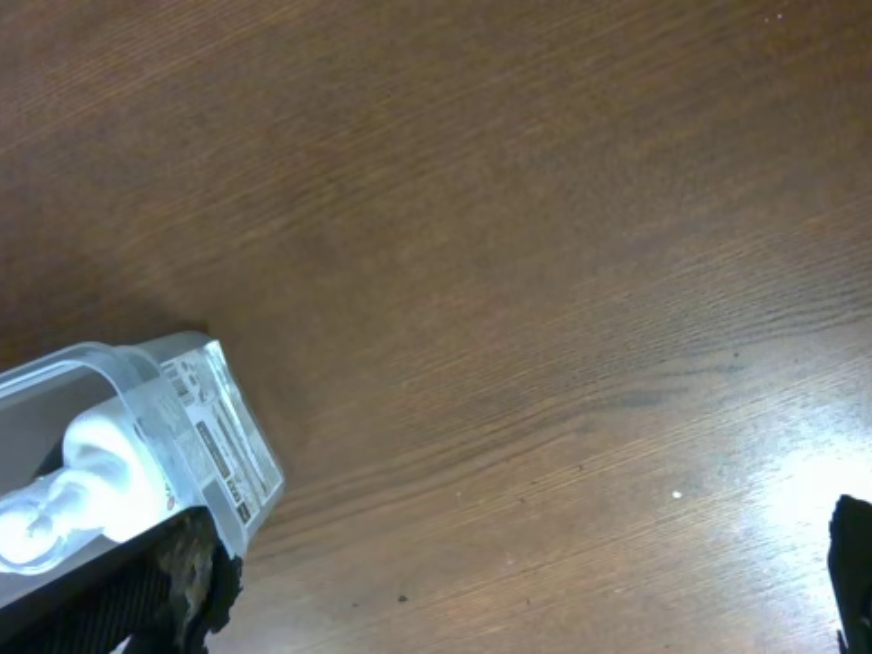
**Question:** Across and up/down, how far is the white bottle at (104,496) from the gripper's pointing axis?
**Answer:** left: 16.7cm, down: 9.6cm

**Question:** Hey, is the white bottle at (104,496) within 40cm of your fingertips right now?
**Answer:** yes

